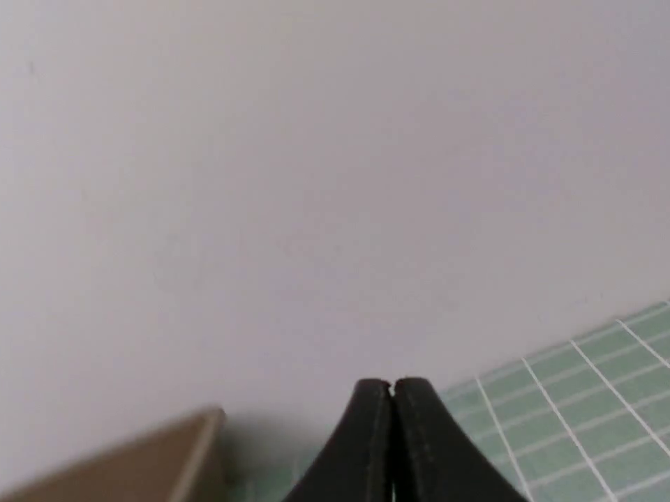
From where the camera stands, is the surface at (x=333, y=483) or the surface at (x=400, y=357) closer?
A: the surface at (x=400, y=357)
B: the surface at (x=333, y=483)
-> B: the surface at (x=333, y=483)
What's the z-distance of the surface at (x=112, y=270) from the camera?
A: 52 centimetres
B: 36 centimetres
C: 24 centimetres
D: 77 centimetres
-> A: 52 centimetres
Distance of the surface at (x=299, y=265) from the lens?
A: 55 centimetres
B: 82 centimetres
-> A: 55 centimetres
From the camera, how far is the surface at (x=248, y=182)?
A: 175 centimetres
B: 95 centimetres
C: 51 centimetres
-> C: 51 centimetres
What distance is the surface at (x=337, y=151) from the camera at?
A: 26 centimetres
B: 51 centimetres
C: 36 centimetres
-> B: 51 centimetres
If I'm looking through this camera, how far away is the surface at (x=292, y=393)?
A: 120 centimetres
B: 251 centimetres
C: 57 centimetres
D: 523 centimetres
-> C: 57 centimetres
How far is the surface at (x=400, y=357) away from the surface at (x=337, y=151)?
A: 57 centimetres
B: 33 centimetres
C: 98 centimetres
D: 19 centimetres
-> D: 19 centimetres
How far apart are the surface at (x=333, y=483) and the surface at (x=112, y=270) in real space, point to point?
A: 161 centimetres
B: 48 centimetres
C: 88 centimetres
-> B: 48 centimetres
